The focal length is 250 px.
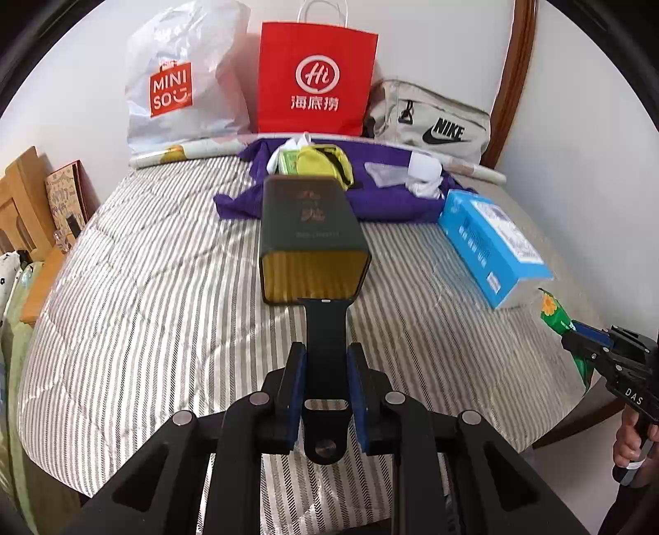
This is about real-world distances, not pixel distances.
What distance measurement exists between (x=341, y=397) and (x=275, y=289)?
4.21 inches

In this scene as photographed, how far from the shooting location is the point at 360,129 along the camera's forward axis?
0.47 m

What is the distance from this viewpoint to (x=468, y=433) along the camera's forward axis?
0.06 m

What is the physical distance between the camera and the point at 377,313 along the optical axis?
217mm

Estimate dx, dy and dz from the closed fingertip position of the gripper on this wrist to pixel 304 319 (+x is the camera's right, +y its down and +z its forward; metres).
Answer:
(-0.017, -0.008, 0.074)

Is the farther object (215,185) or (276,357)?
(215,185)

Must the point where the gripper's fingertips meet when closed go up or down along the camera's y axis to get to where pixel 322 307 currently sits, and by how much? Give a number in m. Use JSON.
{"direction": "up", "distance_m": 0.023}

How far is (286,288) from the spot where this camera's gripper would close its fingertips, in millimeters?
77

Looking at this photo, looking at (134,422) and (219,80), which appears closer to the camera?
(134,422)

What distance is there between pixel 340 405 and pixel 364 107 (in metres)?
0.55

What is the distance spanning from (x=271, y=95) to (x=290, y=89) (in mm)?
39

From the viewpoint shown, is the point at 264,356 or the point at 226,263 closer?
the point at 264,356

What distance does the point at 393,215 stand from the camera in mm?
301

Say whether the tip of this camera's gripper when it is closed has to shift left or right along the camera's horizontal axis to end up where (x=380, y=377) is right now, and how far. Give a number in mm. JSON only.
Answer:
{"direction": "right", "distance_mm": 21}

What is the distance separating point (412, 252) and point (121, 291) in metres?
0.32

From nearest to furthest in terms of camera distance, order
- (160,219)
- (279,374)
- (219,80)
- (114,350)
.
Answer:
(279,374)
(114,350)
(160,219)
(219,80)

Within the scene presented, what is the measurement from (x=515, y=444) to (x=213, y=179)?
0.50m

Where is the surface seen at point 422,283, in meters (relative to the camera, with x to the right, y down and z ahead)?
(0.101, -0.003, 0.249)

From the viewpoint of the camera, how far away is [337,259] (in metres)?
0.18

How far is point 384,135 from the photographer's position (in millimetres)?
485

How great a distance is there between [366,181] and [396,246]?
0.484 feet

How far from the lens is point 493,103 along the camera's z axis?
52.1 cm

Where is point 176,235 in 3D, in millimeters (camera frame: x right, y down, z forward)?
(-171, -58, 251)

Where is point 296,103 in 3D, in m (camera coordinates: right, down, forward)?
(-0.057, -0.364, 0.406)

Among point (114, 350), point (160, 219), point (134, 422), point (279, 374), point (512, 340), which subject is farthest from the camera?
point (160, 219)

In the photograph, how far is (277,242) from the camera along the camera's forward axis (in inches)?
6.58

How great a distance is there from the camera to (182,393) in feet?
0.49
